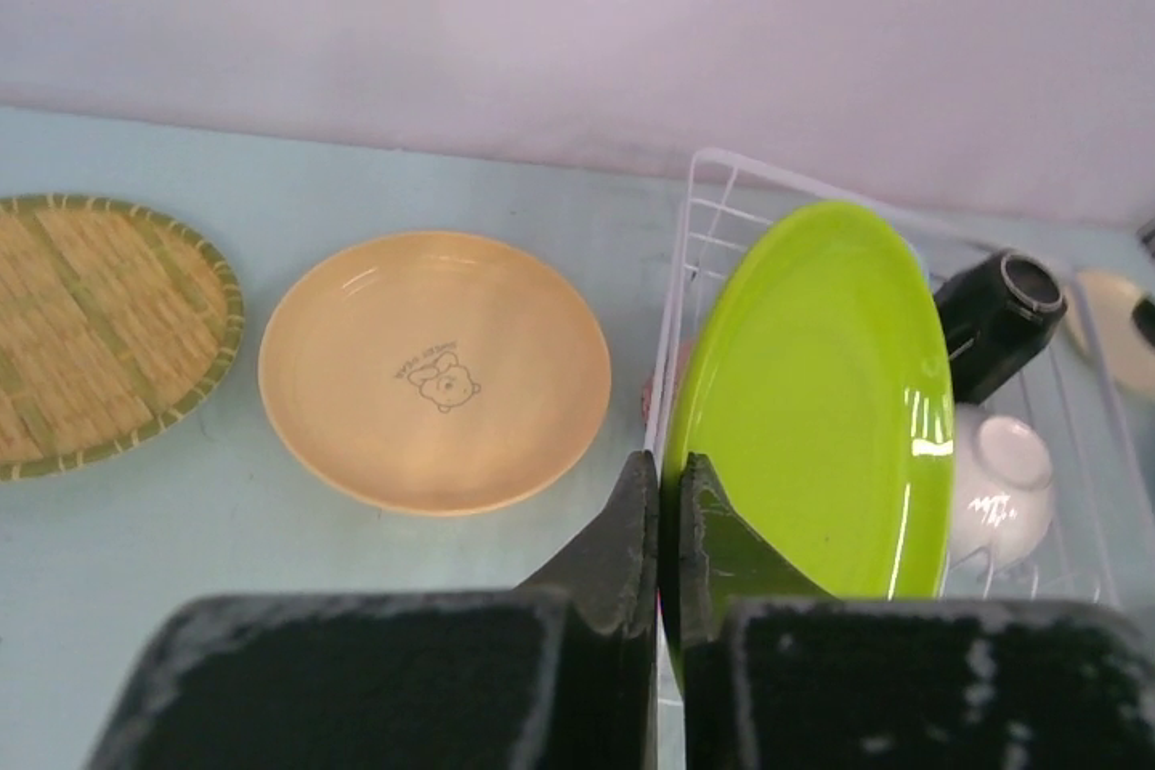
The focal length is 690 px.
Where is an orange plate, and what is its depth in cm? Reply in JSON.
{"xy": [433, 369], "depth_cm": 43.2}
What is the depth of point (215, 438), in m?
0.37
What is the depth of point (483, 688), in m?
0.03
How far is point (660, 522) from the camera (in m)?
0.11
